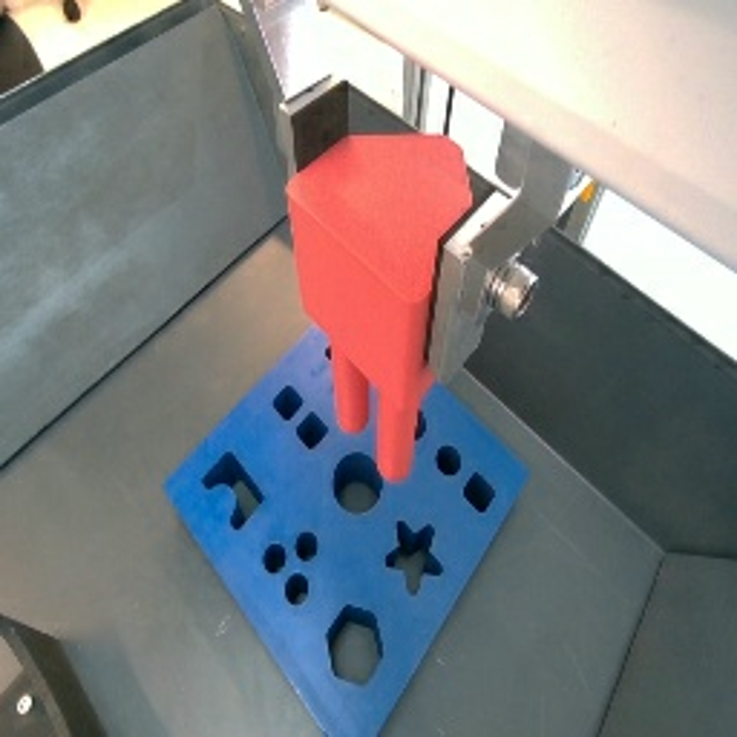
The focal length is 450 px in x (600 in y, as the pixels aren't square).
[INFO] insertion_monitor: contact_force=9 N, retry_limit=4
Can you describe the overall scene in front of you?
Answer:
A metal gripper is holding a red piece with prongs pointing downwards. Below it, a blue board with cut-outs of various shapes lies in a grey bin with sloping sides. A bright area is partly visible beyond the bin.
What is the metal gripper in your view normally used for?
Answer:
Grasping and holding objects
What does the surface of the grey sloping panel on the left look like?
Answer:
It is mostly smooth and matte, with faint pale smudges and streaks.
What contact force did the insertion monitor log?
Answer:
The logged contact force was 9 N.
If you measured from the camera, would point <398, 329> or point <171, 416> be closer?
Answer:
Point <398, 329>.
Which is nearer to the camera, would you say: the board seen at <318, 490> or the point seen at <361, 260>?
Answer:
The point seen at <361, 260>.
